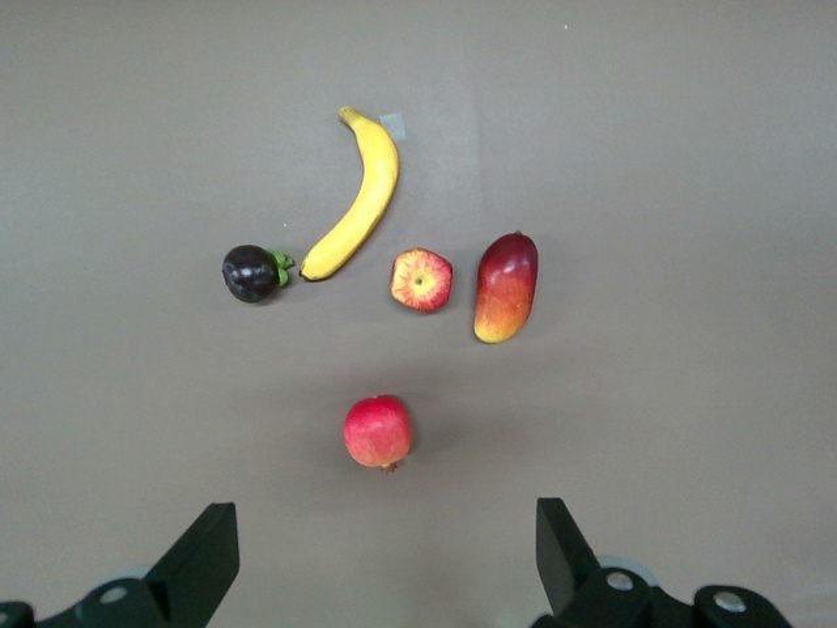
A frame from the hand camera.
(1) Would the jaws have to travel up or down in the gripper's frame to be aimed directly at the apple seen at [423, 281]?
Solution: up
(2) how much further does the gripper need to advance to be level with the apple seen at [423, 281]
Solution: about 36.4 cm
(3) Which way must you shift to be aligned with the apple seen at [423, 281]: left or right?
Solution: right
